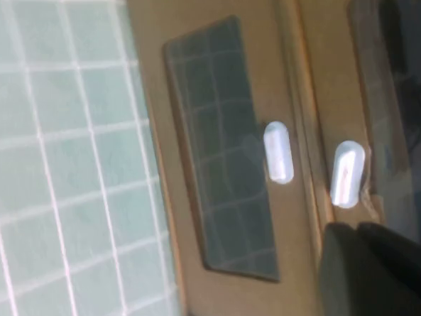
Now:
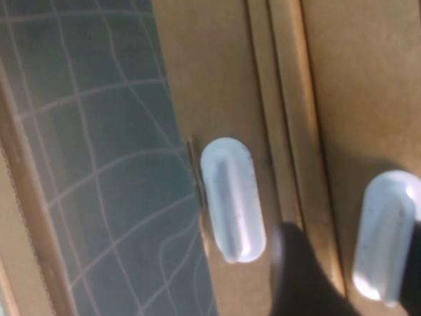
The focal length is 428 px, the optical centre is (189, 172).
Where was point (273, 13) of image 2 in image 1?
[298, 65]
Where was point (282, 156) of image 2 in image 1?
[301, 130]
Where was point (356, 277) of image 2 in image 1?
[330, 188]
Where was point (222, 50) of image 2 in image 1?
[277, 81]
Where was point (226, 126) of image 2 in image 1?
[277, 116]
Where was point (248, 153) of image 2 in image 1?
[286, 129]
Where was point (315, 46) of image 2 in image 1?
[316, 80]
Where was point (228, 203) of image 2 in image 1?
[274, 152]
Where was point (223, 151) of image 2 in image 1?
[274, 127]
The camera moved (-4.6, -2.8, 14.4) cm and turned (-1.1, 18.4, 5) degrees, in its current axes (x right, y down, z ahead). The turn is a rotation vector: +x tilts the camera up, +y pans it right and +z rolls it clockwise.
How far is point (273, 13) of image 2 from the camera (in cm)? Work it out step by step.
In image 1: (298, 65)
Lens distortion: small
With the camera's turn undone = (298, 65) rotated by (1.1, -18.4, -5) degrees = (149, 56)
Shift in x = 149 - 273 = -124 px
Pixels from centre = 149 - 189 = -40 px
Depth = (focal length * move right - pixels from centre * move ahead) / shift = (428 * (-4.6) - (-40) * 14.4) / (-124) = (-1968.8 - (-576)) / (-124) = -1392.8 / (-124) = 11.2 cm
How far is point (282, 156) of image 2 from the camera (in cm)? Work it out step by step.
In image 1: (301, 130)
Lens distortion: small
With the camera's turn undone = (301, 130) rotated by (1.1, -18.4, -5) degrees = (157, 120)
Shift in x = 157 - 282 = -125 px
Pixels from centre = 157 - 189 = -32 px
Depth = (focal length * move right - pixels from centre * move ahead) / shift = (428 * (-4.6) - (-32) * 14.4) / (-125) = (-1968.8 - (-460.8)) / (-125) = -1508 / (-125) = 12.1 cm
